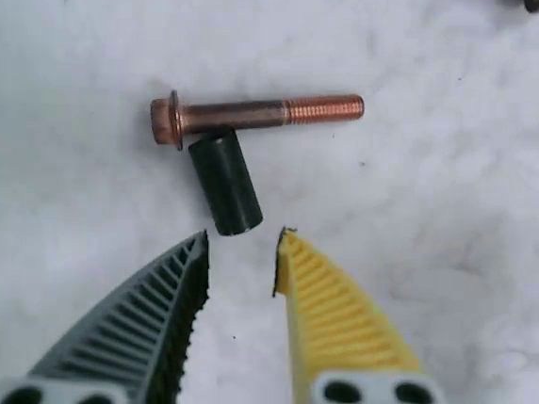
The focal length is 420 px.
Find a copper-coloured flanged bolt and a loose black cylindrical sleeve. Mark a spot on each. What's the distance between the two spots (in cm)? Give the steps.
Copper-coloured flanged bolt: at (256, 114), depth ≈ 14.8 cm
Loose black cylindrical sleeve: at (226, 183), depth ≈ 14.8 cm
Offset across the image ≈ 2.6 cm
Depth offset = 14.8 − 14.8 = 0.0 cm
Distance = √(offset across the image² + depth offset²) = √(2.6² + 0.0²) = 2.6 cm
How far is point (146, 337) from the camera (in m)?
0.089
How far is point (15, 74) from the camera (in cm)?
15.2
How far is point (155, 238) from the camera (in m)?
0.167
